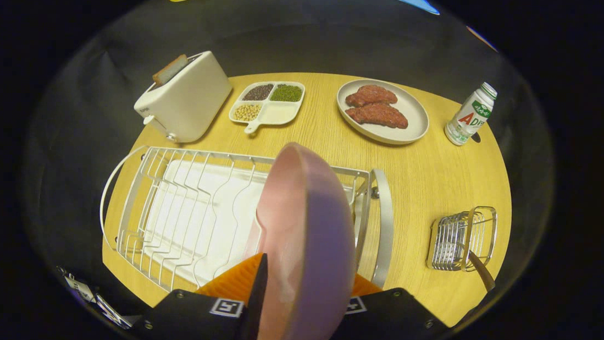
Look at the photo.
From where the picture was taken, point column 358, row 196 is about 260 millimeters away.
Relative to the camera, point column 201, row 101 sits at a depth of 324 millimeters.
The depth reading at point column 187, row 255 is 234 millimeters.
